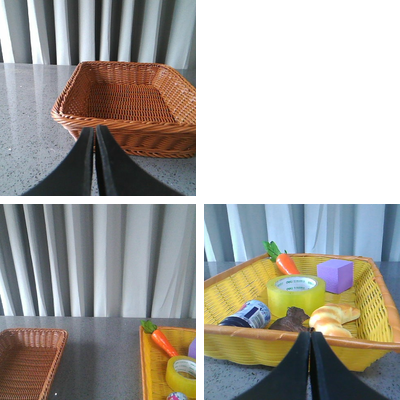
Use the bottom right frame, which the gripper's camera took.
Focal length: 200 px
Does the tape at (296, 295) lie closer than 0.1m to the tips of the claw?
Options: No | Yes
No

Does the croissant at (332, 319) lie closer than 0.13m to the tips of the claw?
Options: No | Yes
No

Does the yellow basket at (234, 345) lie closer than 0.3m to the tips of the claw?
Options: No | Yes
Yes

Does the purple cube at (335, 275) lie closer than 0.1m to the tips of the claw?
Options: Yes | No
No

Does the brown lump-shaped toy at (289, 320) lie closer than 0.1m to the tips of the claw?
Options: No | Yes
No

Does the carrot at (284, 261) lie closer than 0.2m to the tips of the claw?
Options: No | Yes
No

